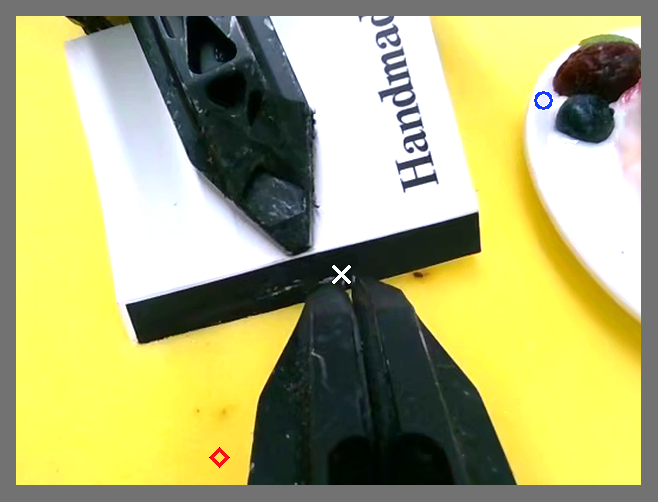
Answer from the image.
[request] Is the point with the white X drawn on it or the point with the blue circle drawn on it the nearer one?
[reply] The closer one is the point with the white X drawn on it.
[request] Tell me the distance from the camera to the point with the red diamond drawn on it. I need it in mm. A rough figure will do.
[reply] About 91 mm from the camera.
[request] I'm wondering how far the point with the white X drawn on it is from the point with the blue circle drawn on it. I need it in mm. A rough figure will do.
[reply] The distance is about 84 mm.
